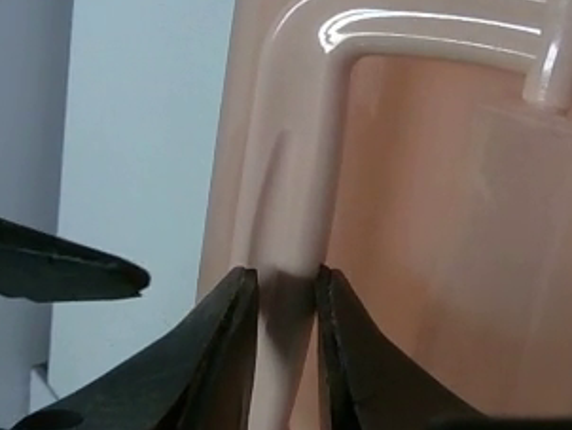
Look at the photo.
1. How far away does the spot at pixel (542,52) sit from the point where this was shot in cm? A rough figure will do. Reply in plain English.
The camera is 11 centimeters from the spot at pixel (542,52).
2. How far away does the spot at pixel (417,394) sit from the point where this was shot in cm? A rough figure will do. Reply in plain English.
The camera is 8 centimeters from the spot at pixel (417,394).
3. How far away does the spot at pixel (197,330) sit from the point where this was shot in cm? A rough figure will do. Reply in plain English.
The camera is 11 centimeters from the spot at pixel (197,330).
